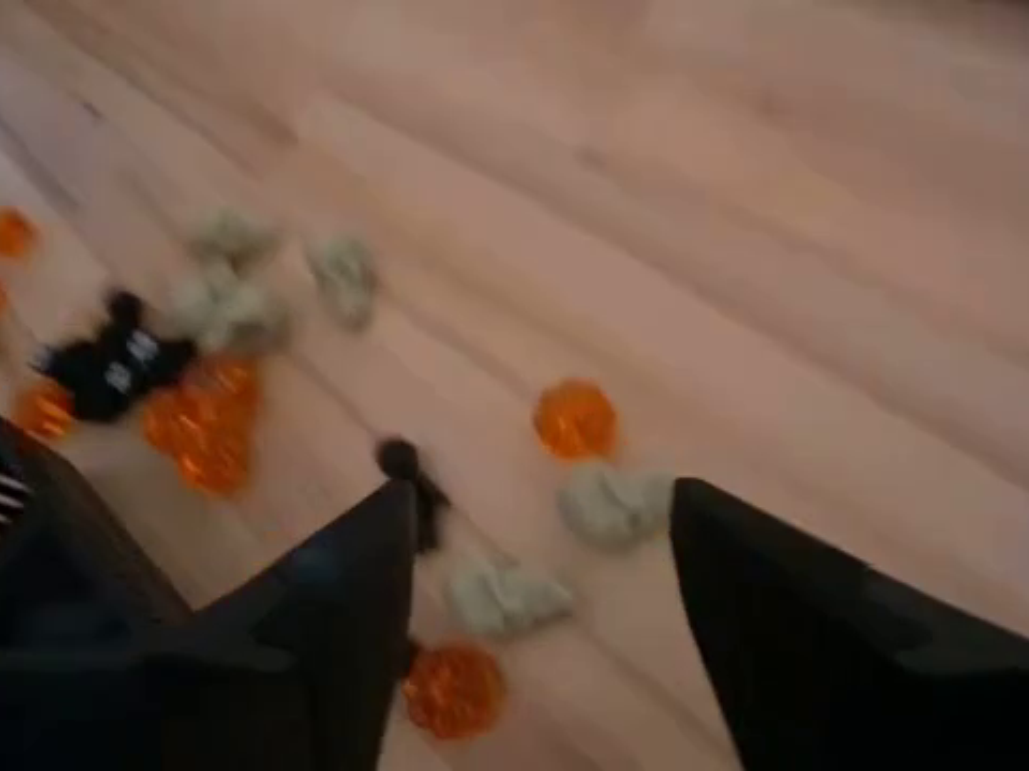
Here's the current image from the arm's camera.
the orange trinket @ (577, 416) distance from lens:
19.9 centimeters
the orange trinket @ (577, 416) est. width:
2.4 centimeters
